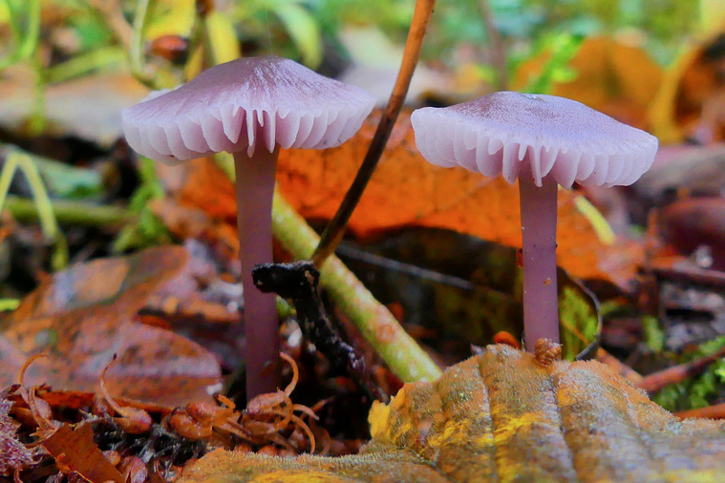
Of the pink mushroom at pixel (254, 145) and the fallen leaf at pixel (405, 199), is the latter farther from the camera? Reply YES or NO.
YES

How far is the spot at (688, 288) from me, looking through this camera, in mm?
175 mm

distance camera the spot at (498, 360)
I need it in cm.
11.7 cm

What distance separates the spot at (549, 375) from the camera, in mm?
113 mm

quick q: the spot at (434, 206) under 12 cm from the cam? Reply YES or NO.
NO

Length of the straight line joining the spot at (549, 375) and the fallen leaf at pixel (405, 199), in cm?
6.1 cm

